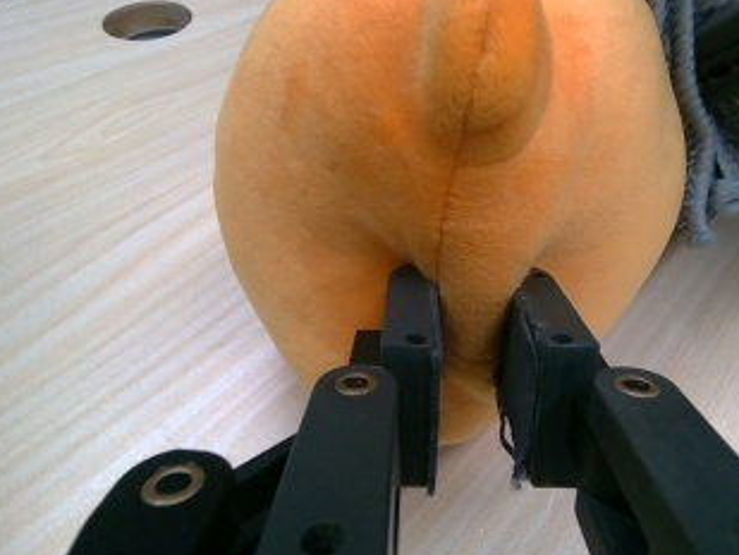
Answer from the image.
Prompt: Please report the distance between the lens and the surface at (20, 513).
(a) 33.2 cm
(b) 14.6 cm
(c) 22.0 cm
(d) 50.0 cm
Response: b

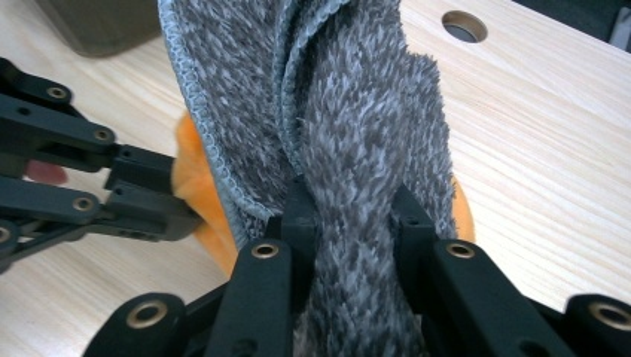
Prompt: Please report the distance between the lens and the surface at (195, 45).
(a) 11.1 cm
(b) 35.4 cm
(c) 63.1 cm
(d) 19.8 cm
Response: a

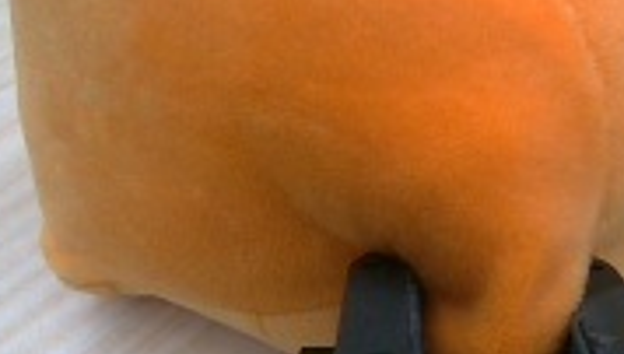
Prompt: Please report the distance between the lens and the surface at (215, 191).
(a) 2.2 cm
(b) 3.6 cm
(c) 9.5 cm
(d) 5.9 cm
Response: c

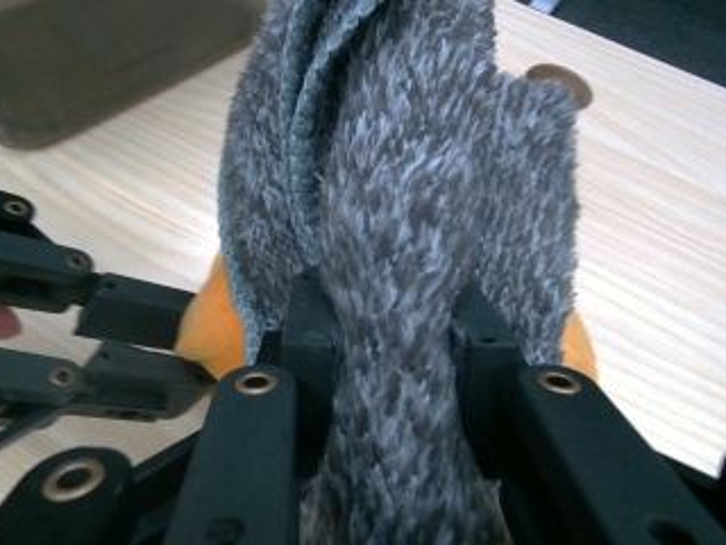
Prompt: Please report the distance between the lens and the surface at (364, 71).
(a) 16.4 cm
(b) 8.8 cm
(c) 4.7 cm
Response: b

